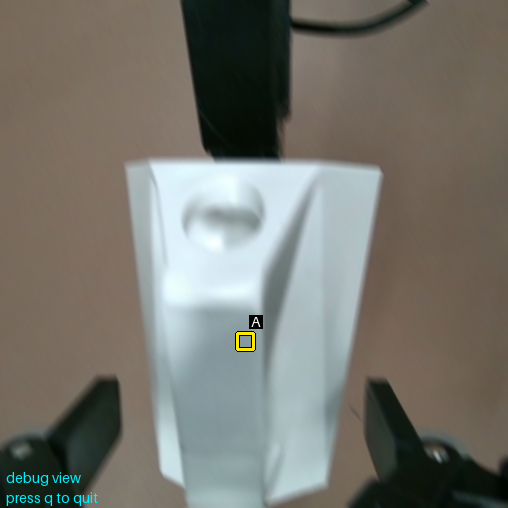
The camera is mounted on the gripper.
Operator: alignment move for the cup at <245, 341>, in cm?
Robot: Jog 0.5 centimeters to the right and 4.7 centimeters up.
